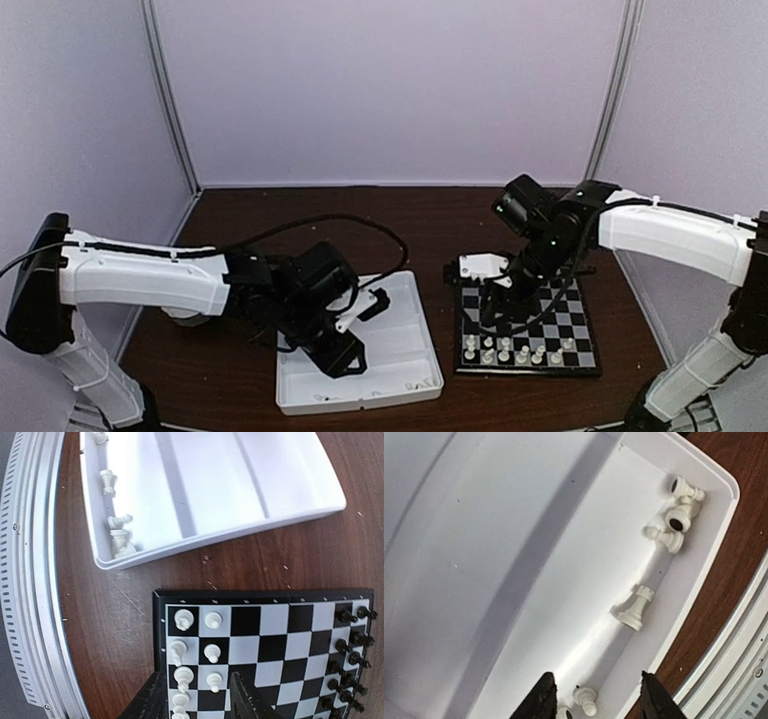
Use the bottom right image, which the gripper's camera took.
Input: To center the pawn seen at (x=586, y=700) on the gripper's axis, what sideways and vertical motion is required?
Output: Left: 0.9 cm; down: 7.3 cm.
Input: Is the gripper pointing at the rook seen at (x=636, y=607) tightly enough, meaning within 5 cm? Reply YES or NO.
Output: YES.
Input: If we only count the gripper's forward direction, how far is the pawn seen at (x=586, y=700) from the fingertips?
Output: 4.0 cm.
